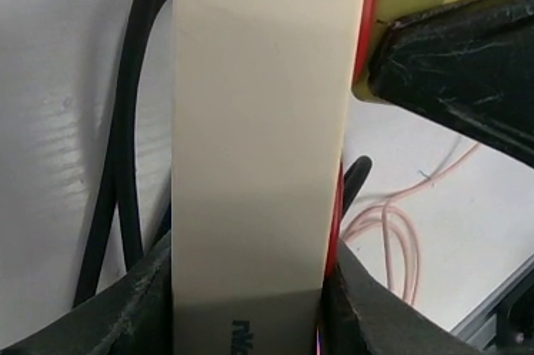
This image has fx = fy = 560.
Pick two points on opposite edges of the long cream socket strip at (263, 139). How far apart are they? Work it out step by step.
True span ~ 2.8 cm
Edges: (173, 138), (341, 140)
Apparent span = sqrt((341 - 173)**2 + (140 - 138)**2) = 168 px
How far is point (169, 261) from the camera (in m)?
0.12
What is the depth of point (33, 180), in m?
0.18
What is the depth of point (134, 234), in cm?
20.2
